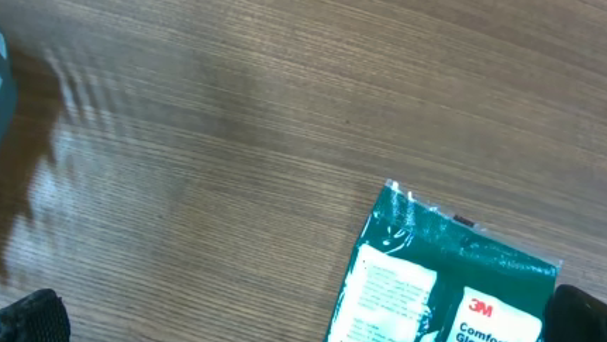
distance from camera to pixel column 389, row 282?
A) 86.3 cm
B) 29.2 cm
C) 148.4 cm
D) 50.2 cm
B
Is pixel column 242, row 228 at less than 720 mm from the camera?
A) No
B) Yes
B
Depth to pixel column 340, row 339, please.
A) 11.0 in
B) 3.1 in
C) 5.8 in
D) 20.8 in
A
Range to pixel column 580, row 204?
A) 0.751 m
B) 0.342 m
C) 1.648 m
B
